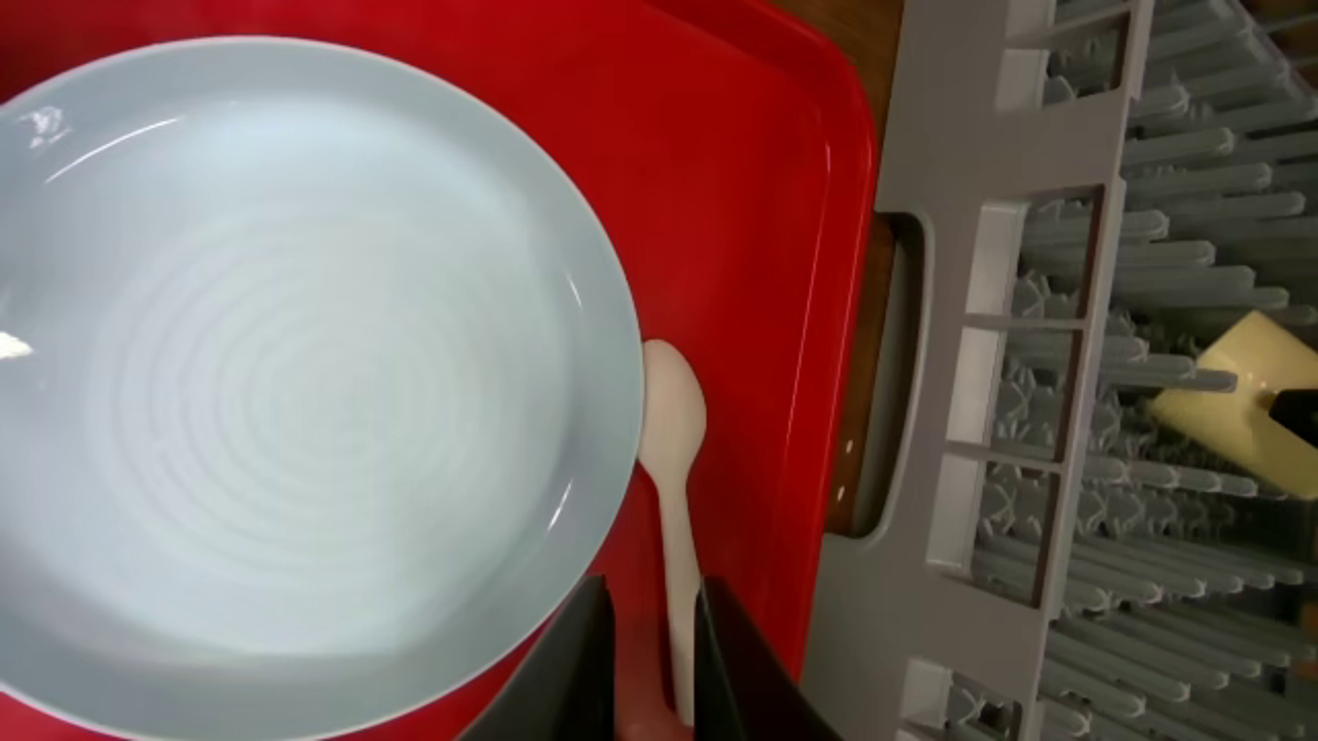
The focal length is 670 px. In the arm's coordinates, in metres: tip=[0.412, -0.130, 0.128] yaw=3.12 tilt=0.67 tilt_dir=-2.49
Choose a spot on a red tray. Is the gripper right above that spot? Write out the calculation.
Red tray: pixel (688, 99)
Going straight down, the gripper lands at: (432, 456)
Error right in the picture ~ 0.095 m
Error up in the picture ~ 0.127 m
Picture right, in the arm's axes = (cos(yaw), sin(yaw)) = (cos(3.12), sin(3.12)) = (-1.000, 0.022)
Picture up, in the arm's axes = (-sin(yaw), cos(yaw)) = (-0.022, -1.000)
Move = error right * picture right + error up * picture up = 0.095 * (-1.000, 0.022) + 0.127 * (-0.022, -1.000) = (-0.098, -0.125) m
New position = tip + move = (0.412, -0.130) + (-0.098, -0.125) = (0.314, -0.255) m
Distance to move = sqrt((-0.098)**2 + (-0.125)**2) = 0.159 m
Lined up (within 0.02 m)? 0.159 >= 0.02, so no
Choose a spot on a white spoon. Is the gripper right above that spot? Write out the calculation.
White spoon: pixel (674, 400)
Going straight down, the gripper lands at: (432, 456)
Error right in the picture ~ 0.085 m
Error up in the picture ~ 0.015 m
Picture right, in the arm's axes = (cos(yaw), sin(yaw)) = (cos(3.12), sin(3.12)) = (-1.000, 0.022)
Picture up, in the arm's axes = (-sin(yaw), cos(yaw)) = (-0.022, -1.000)
Move = error right * picture right + error up * picture up = 0.085 * (-1.000, 0.022) + 0.015 * (-0.022, -1.000) = (-0.085, -0.013) m
New position = tip + move = (0.412, -0.130) + (-0.085, -0.013) = (0.327, -0.143) m
Distance to move = sqrt((-0.085)**2 + (-0.013)**2) = 0.086 m
Lined up (within 0.02 m)? 0.086 >= 0.02, so no
